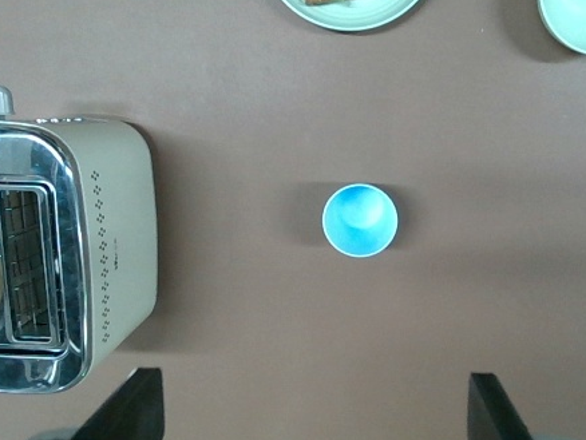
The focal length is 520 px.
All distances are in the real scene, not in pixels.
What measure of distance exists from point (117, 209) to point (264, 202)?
167 millimetres

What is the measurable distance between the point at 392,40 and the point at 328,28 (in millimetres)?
73

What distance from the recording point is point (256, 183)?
0.62m

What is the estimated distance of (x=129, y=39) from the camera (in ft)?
1.99

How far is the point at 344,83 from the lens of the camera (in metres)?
0.58

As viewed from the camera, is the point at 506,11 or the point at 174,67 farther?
the point at 174,67

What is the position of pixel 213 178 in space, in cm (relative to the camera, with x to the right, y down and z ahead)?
(-9.3, -4.9, 62.8)

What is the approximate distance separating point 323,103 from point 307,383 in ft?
1.15

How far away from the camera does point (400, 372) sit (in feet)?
2.12

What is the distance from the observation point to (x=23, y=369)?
515 mm

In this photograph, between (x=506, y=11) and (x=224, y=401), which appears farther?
(x=224, y=401)

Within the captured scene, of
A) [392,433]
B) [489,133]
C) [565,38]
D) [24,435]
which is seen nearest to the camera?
[565,38]

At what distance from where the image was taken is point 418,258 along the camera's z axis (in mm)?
613

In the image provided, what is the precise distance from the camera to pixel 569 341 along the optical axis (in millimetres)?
606

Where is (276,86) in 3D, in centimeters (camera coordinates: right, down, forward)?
(-1.8, -15.3, 59.4)

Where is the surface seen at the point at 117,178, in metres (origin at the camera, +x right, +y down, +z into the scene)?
(-0.173, -0.042, 0.536)

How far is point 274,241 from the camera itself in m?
0.63

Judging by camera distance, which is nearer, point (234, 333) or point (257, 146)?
point (257, 146)

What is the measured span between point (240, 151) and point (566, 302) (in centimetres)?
43.2

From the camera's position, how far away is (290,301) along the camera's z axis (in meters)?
0.65

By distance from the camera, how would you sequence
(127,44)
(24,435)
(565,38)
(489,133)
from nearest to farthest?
(565,38) < (489,133) < (127,44) < (24,435)

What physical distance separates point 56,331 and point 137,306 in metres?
0.10

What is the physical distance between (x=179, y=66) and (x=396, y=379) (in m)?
0.46
